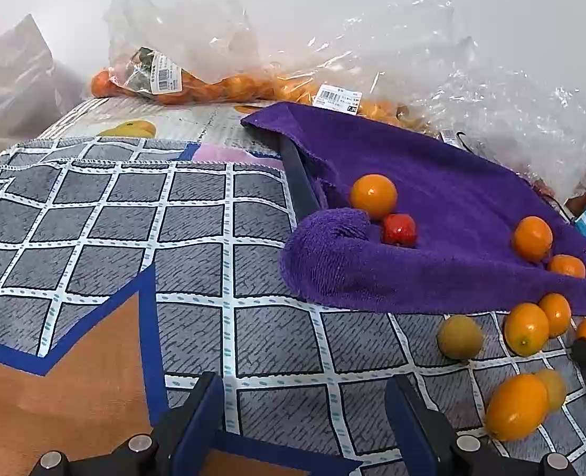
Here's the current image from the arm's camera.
[INFO] pixel x=218, y=165 camera range: 23.7 cm
[INFO] pixel x=27, y=303 camera range: 11.5 cm
[INFO] pixel x=277, y=159 camera range: 27.0 cm
[INFO] pixel x=495, y=360 camera range: 15.4 cm
[INFO] pixel x=539, y=149 camera range: 35.9 cm
